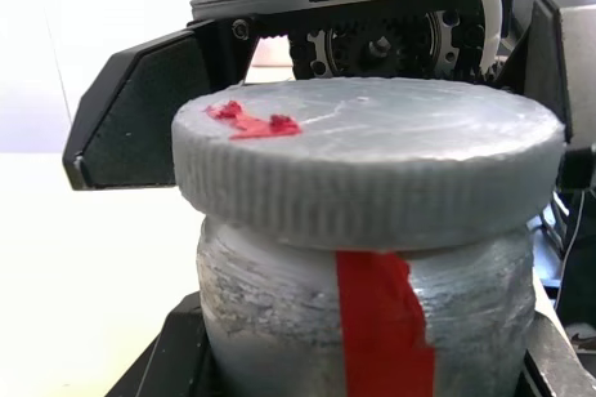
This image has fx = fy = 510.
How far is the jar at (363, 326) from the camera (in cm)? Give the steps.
True size: about 4.2 cm
Endpoints: (207, 326), (528, 326)
Size in the image = 528 - 207 = 321 px
Distance from the camera = focal length * true size / size in the image = 510 * 4.2 / 321 = 6.7 cm
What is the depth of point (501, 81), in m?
0.122
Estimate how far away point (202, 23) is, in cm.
11.8
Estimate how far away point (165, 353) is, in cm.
7.0
